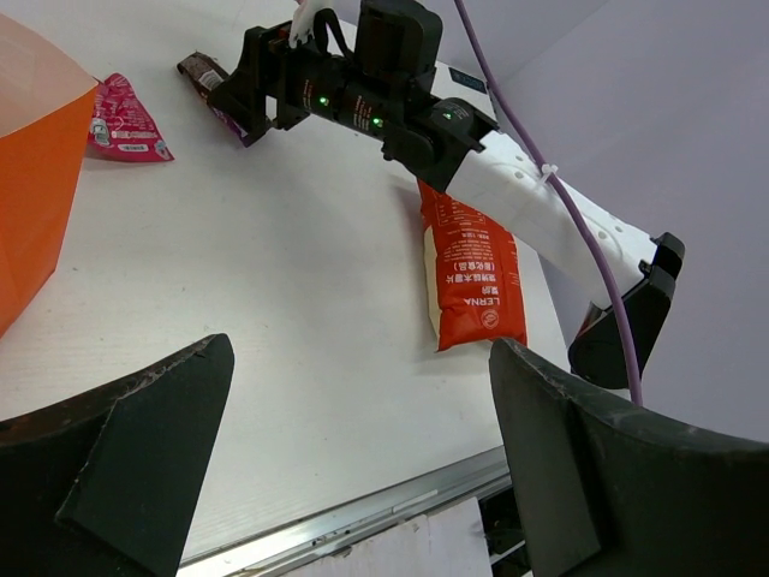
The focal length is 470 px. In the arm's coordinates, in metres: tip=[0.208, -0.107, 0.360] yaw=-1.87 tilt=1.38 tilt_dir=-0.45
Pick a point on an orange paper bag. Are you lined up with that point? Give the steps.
Orange paper bag: at (46, 90)
Spot straight below the gripper: (120, 447)
Error right in the picture ≈ -0.106 m
Error up in the picture ≈ 0.109 m
Picture right, in the arm's axes = (cos(yaw), sin(yaw)) = (cos(-1.87), sin(-1.87)) = (-0.295, -0.956)
Picture up, in the arm's axes = (-sin(yaw), cos(yaw)) = (0.956, -0.295)
Move = error right × picture right + error up × picture up = -0.106 × (-0.295, -0.956) + 0.109 × (0.956, -0.295) = (0.135, 0.069) m
New position = tip + move = (0.208, -0.107) + (0.135, 0.069) = (0.343, -0.038) m
Length of the move = √(0.135² + 0.069²) = 0.152 m
Lined up (within 0.02 m)? 0.152 ≥ 0.02, so no
